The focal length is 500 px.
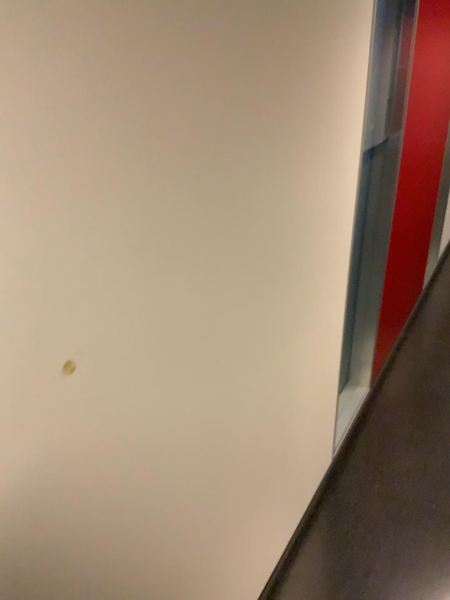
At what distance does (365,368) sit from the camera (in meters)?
2.02

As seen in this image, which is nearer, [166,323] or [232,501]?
[166,323]

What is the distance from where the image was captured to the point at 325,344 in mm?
1395

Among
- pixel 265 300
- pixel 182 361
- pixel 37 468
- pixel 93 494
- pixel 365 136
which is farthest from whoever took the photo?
pixel 365 136

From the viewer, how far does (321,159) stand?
1.06 m

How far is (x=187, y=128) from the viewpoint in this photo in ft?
2.05

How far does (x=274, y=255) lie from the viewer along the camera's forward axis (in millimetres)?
941

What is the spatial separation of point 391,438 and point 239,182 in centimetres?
153

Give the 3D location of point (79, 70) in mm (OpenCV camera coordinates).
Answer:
(-133, -206, 465)

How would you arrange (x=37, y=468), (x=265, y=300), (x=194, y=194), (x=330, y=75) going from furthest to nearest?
(x=330, y=75) > (x=265, y=300) > (x=194, y=194) > (x=37, y=468)

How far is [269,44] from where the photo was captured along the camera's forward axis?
76 cm

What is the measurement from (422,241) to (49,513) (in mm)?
2129

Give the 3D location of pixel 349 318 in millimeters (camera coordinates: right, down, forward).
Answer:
(433, 87, 1743)

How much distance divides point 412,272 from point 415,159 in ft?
2.06

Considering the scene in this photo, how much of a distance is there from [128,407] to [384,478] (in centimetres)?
141

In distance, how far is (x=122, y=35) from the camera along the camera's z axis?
50cm

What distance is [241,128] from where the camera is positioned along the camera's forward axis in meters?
0.74

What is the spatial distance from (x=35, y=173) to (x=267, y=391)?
74cm

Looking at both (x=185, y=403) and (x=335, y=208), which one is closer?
(x=185, y=403)

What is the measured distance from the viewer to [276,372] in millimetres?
1083

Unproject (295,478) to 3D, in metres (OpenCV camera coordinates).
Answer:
(0.19, 0.50, 1.38)

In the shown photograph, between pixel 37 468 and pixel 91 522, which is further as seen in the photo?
pixel 91 522

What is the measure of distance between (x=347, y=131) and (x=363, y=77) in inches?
5.3
